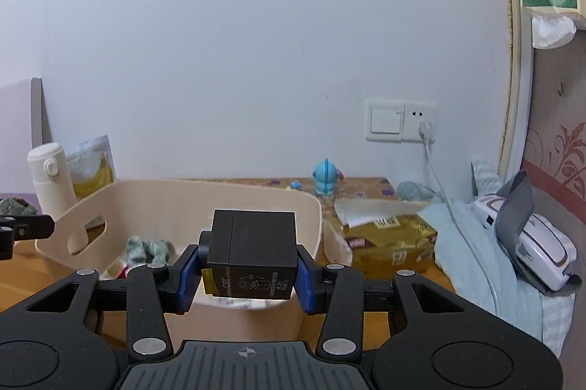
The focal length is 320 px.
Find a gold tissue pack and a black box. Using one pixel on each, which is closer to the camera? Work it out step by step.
Gold tissue pack: at (387, 242), depth ≈ 35.6 cm
Black box: at (252, 253), depth ≈ 11.8 cm
Compare the depths: 11.8 < 35.6
Closer: black box
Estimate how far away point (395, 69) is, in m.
0.594
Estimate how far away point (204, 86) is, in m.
0.652
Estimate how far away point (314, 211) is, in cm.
35.4
